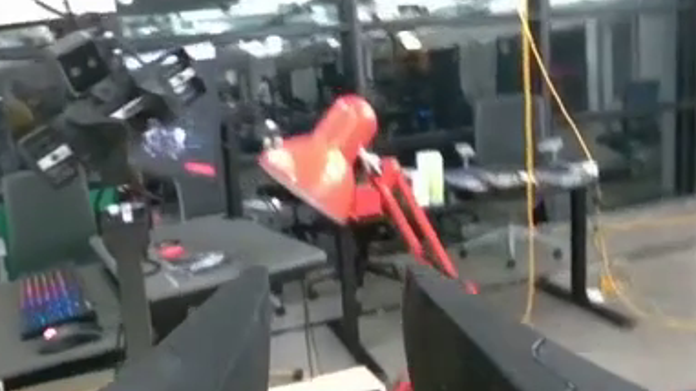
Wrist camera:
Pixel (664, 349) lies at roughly 9.6 feet from the camera.
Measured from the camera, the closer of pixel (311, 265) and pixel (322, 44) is pixel (311, 265).
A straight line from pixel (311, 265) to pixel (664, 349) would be 7.4 feet long.
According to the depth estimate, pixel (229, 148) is 4.5 feet from the camera.
